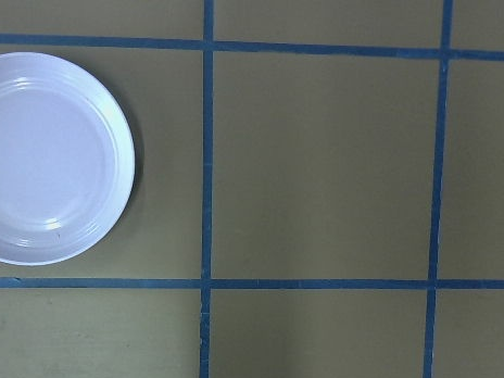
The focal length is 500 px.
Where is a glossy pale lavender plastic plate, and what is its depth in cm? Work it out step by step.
Location: (27, 152)
Opposite edges: (27, 52), (27, 264)
Apparent span = 264 - 52 = 212 px
Actual span ≈ 19.8 cm
Depth = focal length · actual span / apparent span = 500 · 19.8 / 212 = 46.7 cm
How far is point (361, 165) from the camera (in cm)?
51.7
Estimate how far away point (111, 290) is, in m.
0.511
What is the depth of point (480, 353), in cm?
54.0
